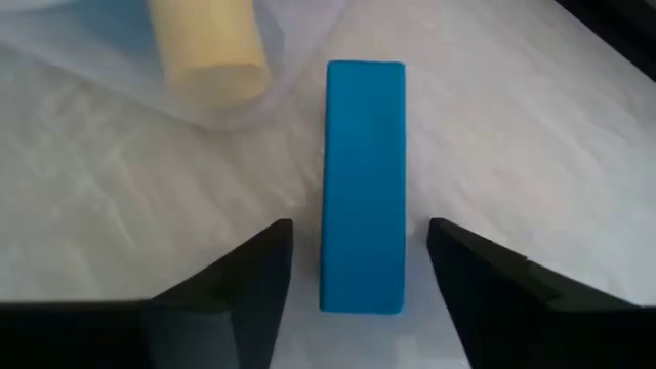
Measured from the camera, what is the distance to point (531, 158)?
10.6 cm

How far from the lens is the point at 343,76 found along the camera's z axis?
9.5cm

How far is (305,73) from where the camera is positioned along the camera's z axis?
0.112m

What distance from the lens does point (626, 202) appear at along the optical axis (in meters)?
0.104

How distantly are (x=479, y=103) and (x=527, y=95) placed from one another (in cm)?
1.6

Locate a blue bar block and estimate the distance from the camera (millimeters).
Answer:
(364, 185), 93 millimeters

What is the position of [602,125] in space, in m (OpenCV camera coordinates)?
(0.089, -0.019, 0.107)

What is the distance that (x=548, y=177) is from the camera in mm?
106

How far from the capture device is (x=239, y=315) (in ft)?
0.205

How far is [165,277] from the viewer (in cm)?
10.7

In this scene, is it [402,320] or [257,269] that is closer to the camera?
[257,269]

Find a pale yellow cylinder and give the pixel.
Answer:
[208,49]

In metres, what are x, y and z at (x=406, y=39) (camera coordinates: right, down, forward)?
(0.026, -0.049, 0.111)

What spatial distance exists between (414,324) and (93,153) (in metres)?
0.119

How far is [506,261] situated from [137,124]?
0.118 metres

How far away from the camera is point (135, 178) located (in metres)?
0.111

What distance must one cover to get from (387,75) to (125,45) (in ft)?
0.299
